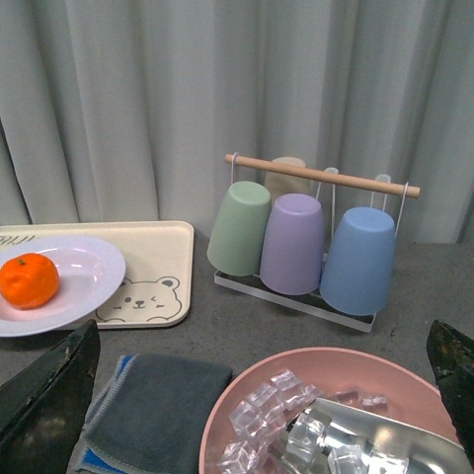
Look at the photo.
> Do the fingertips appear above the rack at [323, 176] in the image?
no
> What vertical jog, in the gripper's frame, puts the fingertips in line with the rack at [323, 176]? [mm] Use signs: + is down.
103
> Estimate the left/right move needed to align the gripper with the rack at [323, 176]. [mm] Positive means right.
115
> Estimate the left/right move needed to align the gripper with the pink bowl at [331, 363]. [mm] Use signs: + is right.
81
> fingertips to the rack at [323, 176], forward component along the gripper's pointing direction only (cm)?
38.4
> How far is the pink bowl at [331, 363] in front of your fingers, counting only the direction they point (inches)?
6.0
